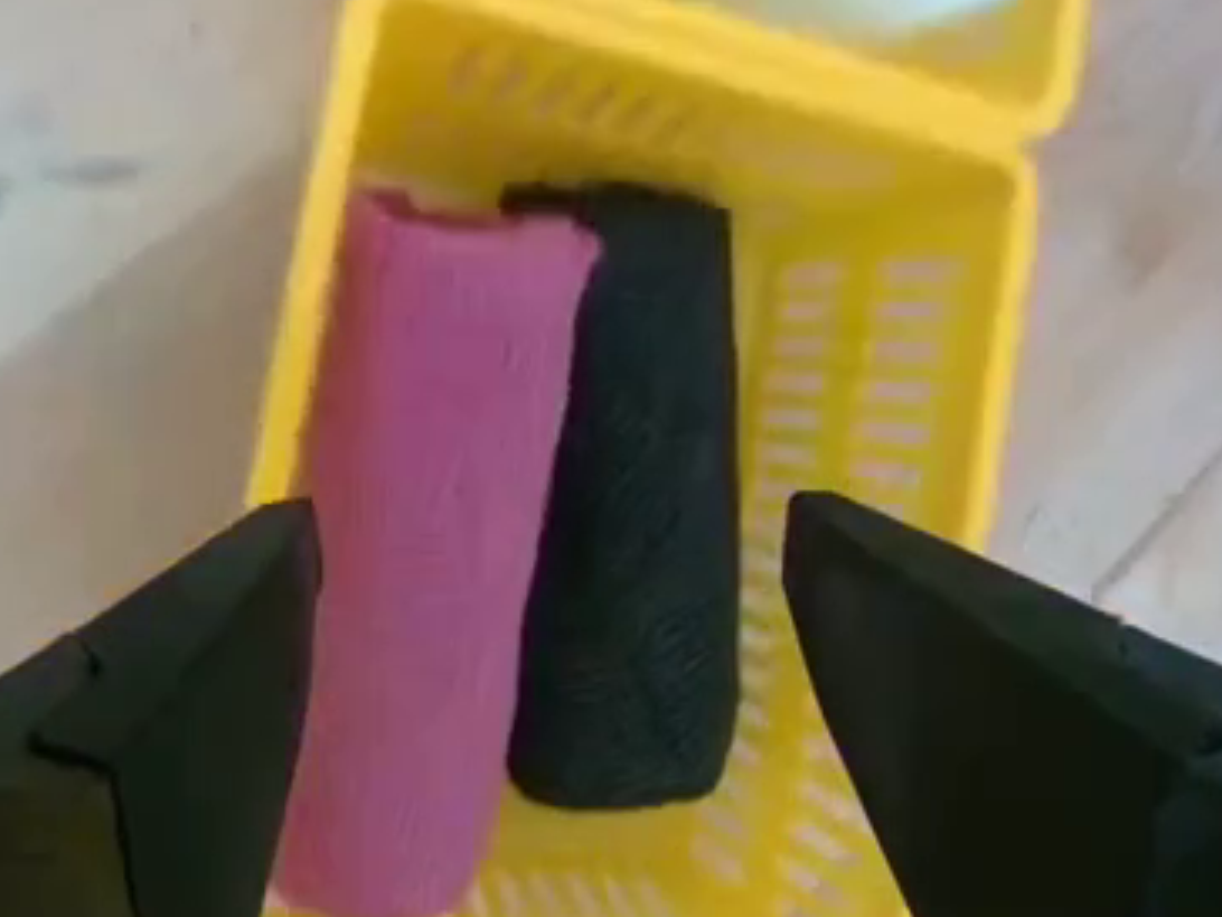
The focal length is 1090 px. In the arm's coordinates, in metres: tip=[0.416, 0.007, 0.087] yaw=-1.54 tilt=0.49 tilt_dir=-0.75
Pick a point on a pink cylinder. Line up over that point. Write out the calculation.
Pink cylinder: pixel (421, 532)
Going straight down, the gripper lands at: (451, 490)
Offset right in the picture ≈ -0.004 m
Offset up in the picture ≈ -0.005 m
Picture right, in the arm's axes = (cos(yaw), sin(yaw)) = (cos(-1.54), sin(-1.54)) = (0.031, -1.000)
Picture up, in the arm's axes = (-sin(yaw), cos(yaw)) = (1.000, 0.031)
Move = offset right · picture right + offset up · picture up = -0.004 · (0.031, -1.000) + (-0.005) · (1.000, 0.031) = (-0.005, 0.004) m
New position = tip + move = (0.416, 0.007) + (-0.005, 0.004) = (0.411, 0.011) m
Distance to move = √((-0.005)² + 0.004²) = 0.006 m
Lined up already (within 0.02 m)? 0.006 < 0.02, so yes
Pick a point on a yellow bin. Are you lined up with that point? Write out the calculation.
Yellow bin: pixel (985, 401)
Going straight down, the gripper lands at: (451, 490)
Offset right in the picture ≈ 0.083 m
Offset up in the picture ≈ 0.009 m
Picture right, in the arm's axes = (cos(yaw), sin(yaw)) = (cos(-1.54), sin(-1.54)) = (0.031, -1.000)
Picture up, in the arm's axes = (-sin(yaw), cos(yaw)) = (1.000, 0.031)
Move = offset right · picture right + offset up · picture up = 0.083 · (0.031, -1.000) + 0.009 · (1.000, 0.031) = (0.012, -0.083) m
New position = tip + move = (0.416, 0.007) + (0.012, -0.083) = (0.428, -0.076) m
Distance to move = √(0.012² + (-0.083)²) = 0.084 m
Lined up (within 0.02 m)? 0.084 ≥ 0.02, so no
